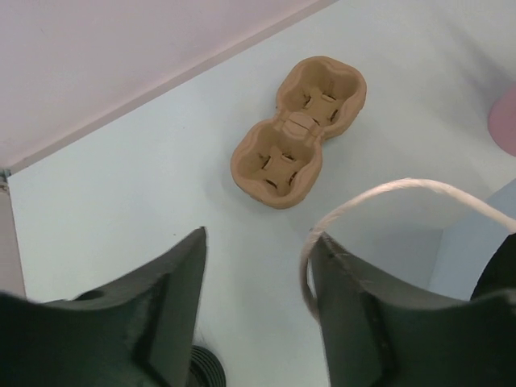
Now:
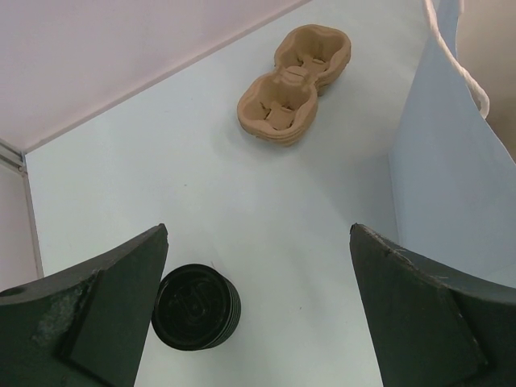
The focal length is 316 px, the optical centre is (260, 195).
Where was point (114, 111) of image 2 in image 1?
[101, 133]
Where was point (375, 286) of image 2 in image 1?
on the gripper
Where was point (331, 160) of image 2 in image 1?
[332, 223]
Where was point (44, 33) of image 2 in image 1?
[13, 59]
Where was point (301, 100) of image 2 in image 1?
[303, 153]
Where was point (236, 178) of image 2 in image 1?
[228, 232]
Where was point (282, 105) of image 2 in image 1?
[283, 152]
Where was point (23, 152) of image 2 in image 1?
[7, 172]
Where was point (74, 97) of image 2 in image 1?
[56, 117]
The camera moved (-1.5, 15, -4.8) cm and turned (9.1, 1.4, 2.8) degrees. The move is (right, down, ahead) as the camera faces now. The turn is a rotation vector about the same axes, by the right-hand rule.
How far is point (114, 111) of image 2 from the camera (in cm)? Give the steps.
Same point in image 1: (101, 133)
Lens distortion: small
Corrected for the turn = (101, 133) rotated by (-9.1, -1.4, -2.8) degrees = (92, 191)
Parallax in y = 191 - 111 = 80 px
Pixels from centre = 191 - 195 = -4 px
Depth = (focal length * move down - pixels from centre * move ahead) / parallax = (316 * 15 - (-4) * (-4.8)) / 80 = (4740 - 19.2) / 80 = 4720.8 / 80 = 59.0 cm
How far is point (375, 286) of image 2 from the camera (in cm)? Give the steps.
Same point in image 1: it moves with the camera, so can't triangulate
Depth ~ 11.7 cm
